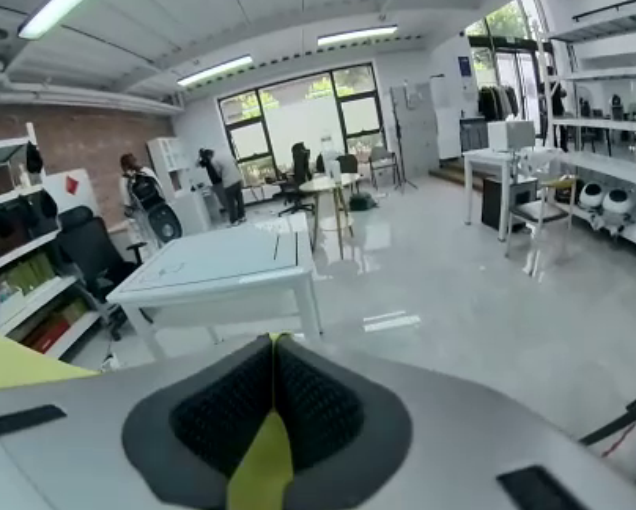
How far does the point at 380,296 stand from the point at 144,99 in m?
5.615

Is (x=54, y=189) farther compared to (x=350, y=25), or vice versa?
(x=350, y=25)

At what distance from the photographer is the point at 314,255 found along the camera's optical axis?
3.211m

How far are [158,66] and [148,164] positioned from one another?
89.74 inches

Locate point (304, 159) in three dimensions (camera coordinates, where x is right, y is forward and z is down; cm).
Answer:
(-21.8, 439.0, -181.3)

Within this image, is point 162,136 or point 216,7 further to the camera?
point 162,136

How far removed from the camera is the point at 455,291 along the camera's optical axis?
209.6 centimetres

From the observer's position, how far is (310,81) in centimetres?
518.7

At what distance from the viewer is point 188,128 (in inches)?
210.63

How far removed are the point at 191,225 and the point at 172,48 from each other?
3791 mm

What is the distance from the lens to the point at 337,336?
1900 mm

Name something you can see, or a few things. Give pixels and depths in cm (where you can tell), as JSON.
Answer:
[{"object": "tablecloth", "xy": [2, 358]}, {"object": "bare table", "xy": [221, 268], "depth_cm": 94.6}]

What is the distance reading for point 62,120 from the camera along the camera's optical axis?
206.5 centimetres

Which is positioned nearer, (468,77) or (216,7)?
(216,7)

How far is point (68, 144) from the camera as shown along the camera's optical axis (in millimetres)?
2245

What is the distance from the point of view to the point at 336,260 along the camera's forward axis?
2.984 metres

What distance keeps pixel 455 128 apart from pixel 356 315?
20.810 feet

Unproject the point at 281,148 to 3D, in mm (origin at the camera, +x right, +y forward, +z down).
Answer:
(-911, 5884, -2783)
